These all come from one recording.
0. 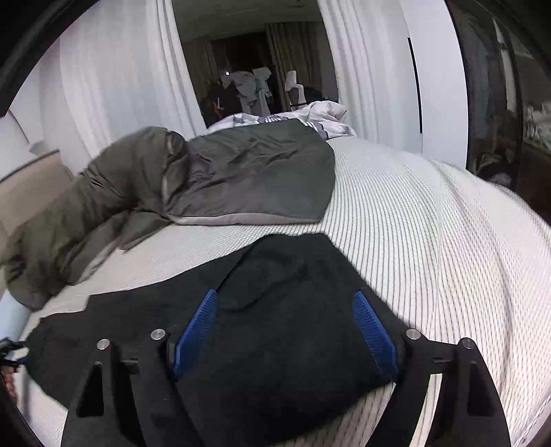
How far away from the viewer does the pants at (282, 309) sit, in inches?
10.2
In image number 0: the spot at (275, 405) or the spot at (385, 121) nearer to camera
spot at (275, 405)
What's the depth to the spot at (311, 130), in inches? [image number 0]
33.4
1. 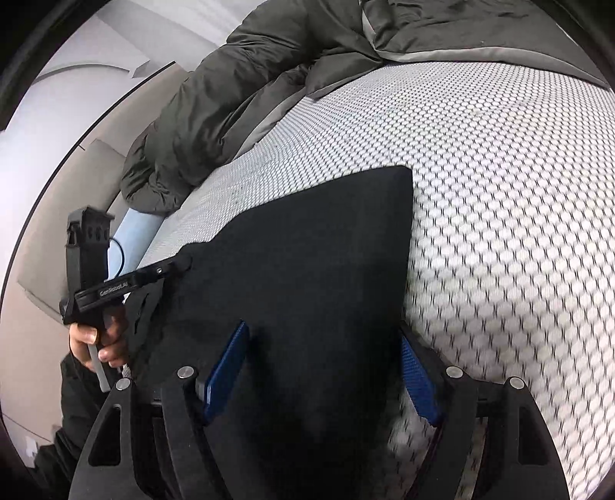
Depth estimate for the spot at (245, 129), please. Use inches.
20.3
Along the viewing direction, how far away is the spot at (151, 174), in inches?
27.6
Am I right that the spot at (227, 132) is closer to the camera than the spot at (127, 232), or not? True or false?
True.
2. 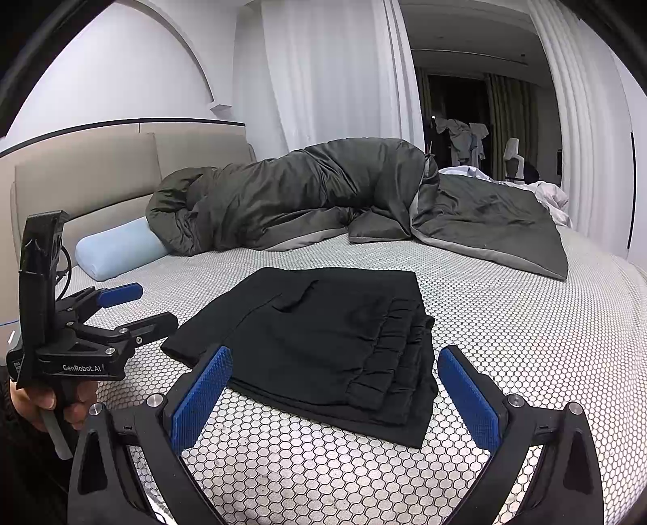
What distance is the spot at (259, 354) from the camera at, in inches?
10.5
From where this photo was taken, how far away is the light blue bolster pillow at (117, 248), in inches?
25.0
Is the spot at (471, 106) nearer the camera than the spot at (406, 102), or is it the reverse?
spot at (406, 102)
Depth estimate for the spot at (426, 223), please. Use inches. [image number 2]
27.1
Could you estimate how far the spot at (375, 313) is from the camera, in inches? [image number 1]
4.7
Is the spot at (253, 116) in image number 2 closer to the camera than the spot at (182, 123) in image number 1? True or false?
False.
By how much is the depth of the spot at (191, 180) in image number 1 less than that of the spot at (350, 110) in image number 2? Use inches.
37.7
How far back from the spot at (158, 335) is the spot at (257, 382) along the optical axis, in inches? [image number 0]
4.5
